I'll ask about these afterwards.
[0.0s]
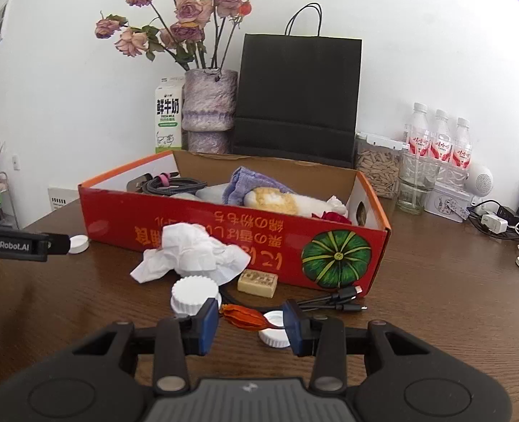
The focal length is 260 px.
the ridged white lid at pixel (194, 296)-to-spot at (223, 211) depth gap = 0.031 m
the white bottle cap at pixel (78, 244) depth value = 0.258 m
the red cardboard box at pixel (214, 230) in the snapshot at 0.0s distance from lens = 0.232 m
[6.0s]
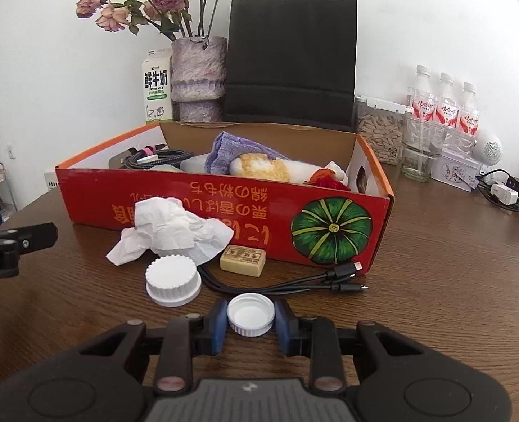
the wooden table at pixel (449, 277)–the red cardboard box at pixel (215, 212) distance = 0.222 m
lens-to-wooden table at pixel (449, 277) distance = 0.201 m
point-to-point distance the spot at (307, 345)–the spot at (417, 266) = 0.181 m
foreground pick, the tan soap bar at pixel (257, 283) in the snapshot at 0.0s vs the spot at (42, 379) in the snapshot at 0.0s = the spot at (42, 379) in the snapshot at 0.0s
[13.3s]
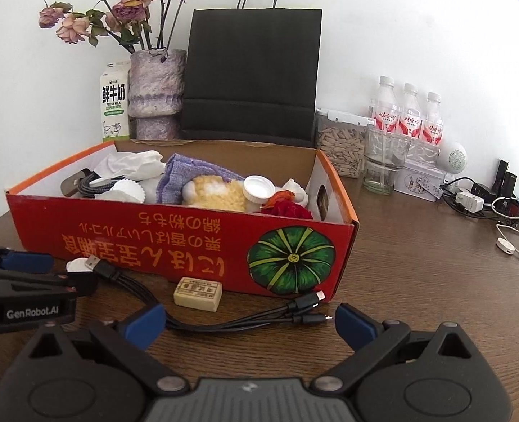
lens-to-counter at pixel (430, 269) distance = 0.249 m
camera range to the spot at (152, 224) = 0.174 m
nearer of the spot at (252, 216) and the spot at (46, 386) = the spot at (46, 386)
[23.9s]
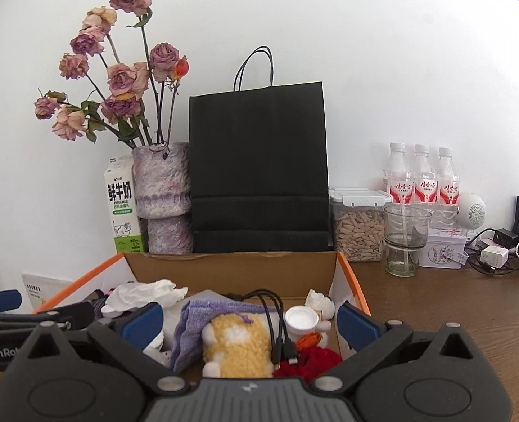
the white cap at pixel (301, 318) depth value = 0.222 m
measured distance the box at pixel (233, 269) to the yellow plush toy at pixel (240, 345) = 0.169 m
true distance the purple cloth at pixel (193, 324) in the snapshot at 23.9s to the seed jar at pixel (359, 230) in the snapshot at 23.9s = 0.353 m
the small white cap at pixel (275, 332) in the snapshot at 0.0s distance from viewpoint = 0.172 m
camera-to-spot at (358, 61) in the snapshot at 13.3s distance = 0.504 m
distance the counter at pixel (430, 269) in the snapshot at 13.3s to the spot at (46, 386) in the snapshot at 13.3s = 0.322 m
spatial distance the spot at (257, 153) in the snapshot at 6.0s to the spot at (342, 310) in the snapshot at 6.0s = 0.174 m
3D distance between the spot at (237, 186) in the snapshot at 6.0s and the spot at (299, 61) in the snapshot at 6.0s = 0.388 m
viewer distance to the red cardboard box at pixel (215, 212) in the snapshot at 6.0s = 0.205 m
